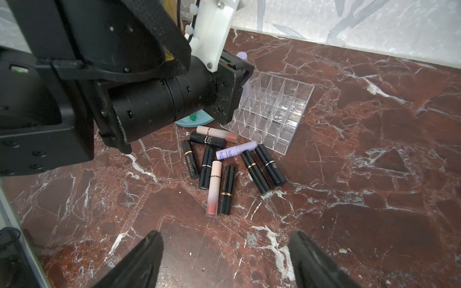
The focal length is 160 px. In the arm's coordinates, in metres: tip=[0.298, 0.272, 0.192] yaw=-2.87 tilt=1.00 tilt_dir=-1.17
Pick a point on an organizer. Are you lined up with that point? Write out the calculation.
Organizer: at (268, 114)
Spot straight below the gripper: (250, 242)
Gap right in the picture: about 0.052 m
Gap up in the picture: about 0.209 m
Picture right, in the arm's axes = (cos(yaw), sin(yaw)) = (cos(-2.87), sin(-2.87)) = (-0.963, -0.268)
Picture up, in the arm's axes = (-sin(yaw), cos(yaw)) = (0.268, -0.963)
Move = gap right * picture right + gap up * picture up = 0.052 * (-0.963, -0.268) + 0.209 * (0.268, -0.963) = (0.006, -0.215) m
Goal = tip + move = (0.298, 0.272) + (0.006, -0.215) = (0.304, 0.057) m
Distance to move = sqrt(0.006^2 + (-0.215)^2) = 0.215 m
Lined up (within 0.02 m)? 0.215 >= 0.02, so no
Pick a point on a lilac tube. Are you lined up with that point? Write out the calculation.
Lilac tube: at (233, 151)
Spot straight below the gripper: (250, 242)
Gap right in the picture: about -0.022 m
Gap up in the picture: about 0.142 m
Picture right, in the arm's axes = (cos(yaw), sin(yaw)) = (cos(-2.87), sin(-2.87)) = (-0.963, -0.268)
Picture up, in the arm's axes = (-sin(yaw), cos(yaw)) = (0.268, -0.963)
Move = gap right * picture right + gap up * picture up = -0.022 * (-0.963, -0.268) + 0.142 * (0.268, -0.963) = (0.059, -0.131) m
Goal = tip + move = (0.298, 0.272) + (0.059, -0.131) = (0.357, 0.141) m
Distance to move = sqrt(0.059^2 + (-0.131)^2) = 0.144 m
Lined up (within 0.02 m)? 0.144 >= 0.02, so no
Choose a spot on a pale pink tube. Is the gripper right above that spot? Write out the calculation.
Pale pink tube: at (215, 180)
Spot straight below the gripper: (250, 242)
Gap right in the picture: about -0.055 m
Gap up in the picture: about 0.090 m
Picture right, in the arm's axes = (cos(yaw), sin(yaw)) = (cos(-2.87), sin(-2.87)) = (-0.963, -0.268)
Picture up, in the arm's axes = (-sin(yaw), cos(yaw)) = (0.268, -0.963)
Move = gap right * picture right + gap up * picture up = -0.055 * (-0.963, -0.268) + 0.090 * (0.268, -0.963) = (0.077, -0.072) m
Goal = tip + move = (0.298, 0.272) + (0.077, -0.072) = (0.375, 0.200) m
Distance to move = sqrt(0.077^2 + (-0.072)^2) = 0.105 m
Lined up (within 0.02 m)? 0.105 >= 0.02, so no
